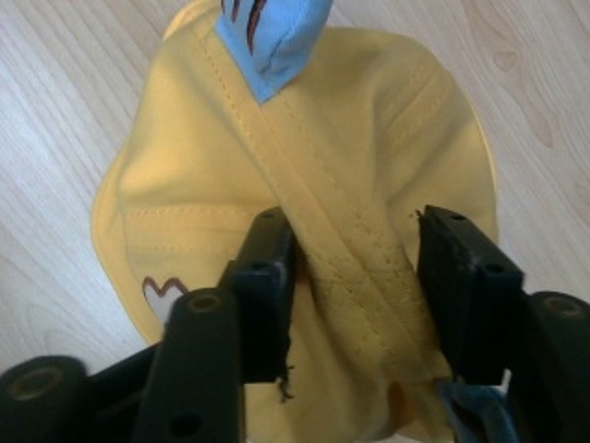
Input: Which is closer to the camera if you compare the spot at pixel 187,130 and the spot at pixel 11,148?
Output: The spot at pixel 187,130.
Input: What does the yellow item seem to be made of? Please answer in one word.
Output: Fabric
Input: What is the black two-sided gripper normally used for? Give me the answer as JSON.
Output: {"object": "gripper", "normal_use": "grasping and holding objects"}
Input: Estimate the camera's range to the spot at pixel 198,198.
Output: 10.0 centimetres.
Input: Compare the depth of the spot @ 273,35 and the spot at pixel 266,207. Which is farther?
Output: The spot at pixel 266,207.
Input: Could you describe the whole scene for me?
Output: A soft yellow item with stitched seams lies on a pale surface with a wood-grain pattern. Black gripper fingers reach in from the bottom of the view on either side of a fold in it. There is a blue piece with brown markings at the top, and a pale heart-like shape outlined in brown on the left.
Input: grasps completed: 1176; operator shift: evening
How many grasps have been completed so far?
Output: 1176 grasps
Input: distance camera the spot at pixel 146,113
Output: 11.4 centimetres.
